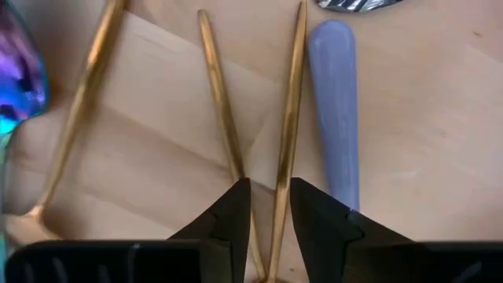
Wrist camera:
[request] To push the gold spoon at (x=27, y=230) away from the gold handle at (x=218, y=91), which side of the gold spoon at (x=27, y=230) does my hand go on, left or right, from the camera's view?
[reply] right
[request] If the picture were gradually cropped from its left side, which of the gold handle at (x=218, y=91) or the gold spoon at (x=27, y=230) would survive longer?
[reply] the gold handle
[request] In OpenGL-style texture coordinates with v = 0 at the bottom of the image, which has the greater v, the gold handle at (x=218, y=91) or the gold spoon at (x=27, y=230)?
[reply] the gold handle
